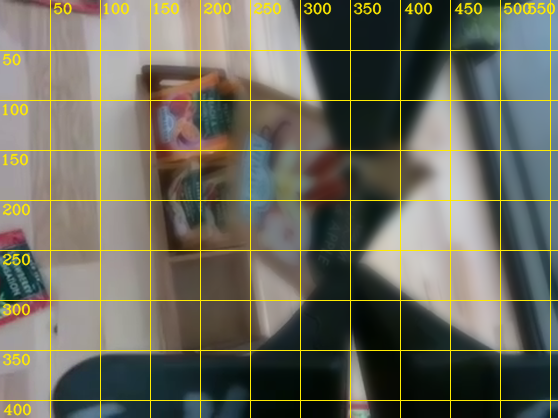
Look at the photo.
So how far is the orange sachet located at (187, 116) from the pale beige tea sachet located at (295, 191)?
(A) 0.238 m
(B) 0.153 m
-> A
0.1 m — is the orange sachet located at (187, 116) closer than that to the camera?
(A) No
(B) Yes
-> A
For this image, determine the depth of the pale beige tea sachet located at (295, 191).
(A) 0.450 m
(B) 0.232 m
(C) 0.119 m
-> C
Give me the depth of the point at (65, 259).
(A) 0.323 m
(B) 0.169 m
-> A
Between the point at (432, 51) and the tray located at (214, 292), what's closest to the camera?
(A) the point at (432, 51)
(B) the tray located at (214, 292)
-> A
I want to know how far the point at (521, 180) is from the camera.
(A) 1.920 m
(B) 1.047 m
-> A
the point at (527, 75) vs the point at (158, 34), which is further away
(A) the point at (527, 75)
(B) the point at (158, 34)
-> A
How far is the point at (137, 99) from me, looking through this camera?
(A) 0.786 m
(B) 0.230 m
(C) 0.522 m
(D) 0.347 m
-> D
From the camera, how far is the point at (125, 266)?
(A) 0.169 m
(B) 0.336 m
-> B
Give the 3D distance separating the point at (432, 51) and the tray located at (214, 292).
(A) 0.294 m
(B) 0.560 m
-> A
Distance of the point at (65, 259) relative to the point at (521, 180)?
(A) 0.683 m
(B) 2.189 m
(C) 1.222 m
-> B
